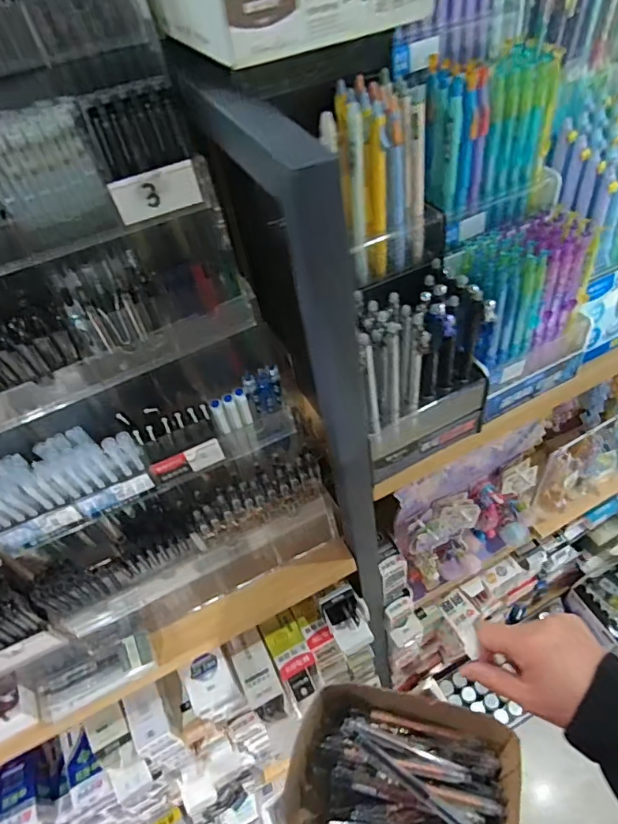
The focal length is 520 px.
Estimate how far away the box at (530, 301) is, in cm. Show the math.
Edge pixels: (515, 224), (556, 385)
Actual size ≈ 17.0 cm
Size in the image = √((556 - 515)² + (385 - 224)²) = 166 px
Depth = focal length × actual size / size in the image = 520 × 17.0 / 166 = 53.3 cm
